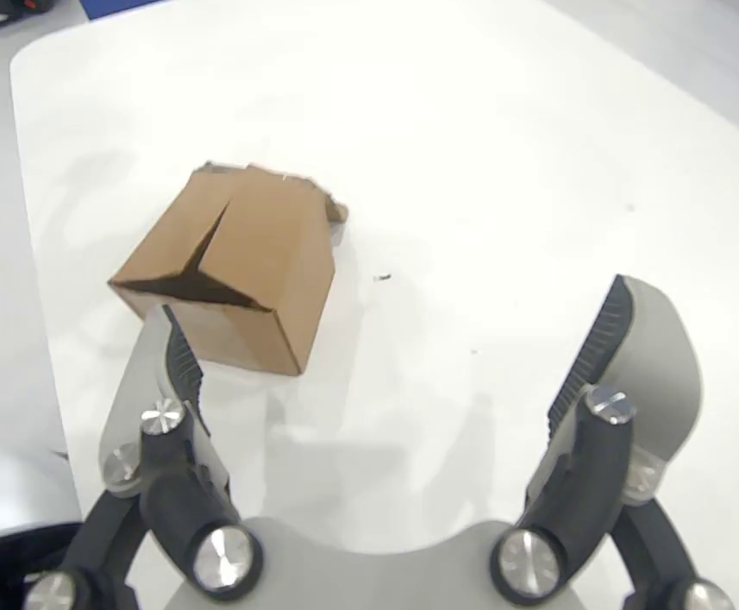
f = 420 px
Prompt: Please compare the carton at pixel x=239, y=268 and the surface at x=491, y=148 and say which is nearer to the camera.
Response: The carton at pixel x=239, y=268, it seems.

Prompt: Need depth of the surface at x=49, y=163 from the camera. Roughly is fine.
Response: 33 cm, roughly.

Prompt: From the camera, how far is the surface at x=587, y=298? Roughly is fine.
Response: Around 28 cm.

Prompt: Please determine how far apart the carton at pixel x=239, y=268 and the surface at x=356, y=334 are. Roughly is fine.
Response: 10 cm

Prompt: Which is nearer to the camera, would you say: the surface at x=304, y=198 or the surface at x=356, y=334?
Response: the surface at x=304, y=198

Prompt: How far away from the viewer does the surface at x=128, y=137 sit? Roughly is fine.
Response: About 35 cm from the camera.

Prompt: quick q: the surface at x=677, y=193 under 80 cm from the cam? Write 1 for yes and 0 for no.
Response: 1

Prompt: Let me check the distance from the surface at x=49, y=163 to the surface at x=491, y=148. Roughly is fine.
Response: That's roughly 38 cm.

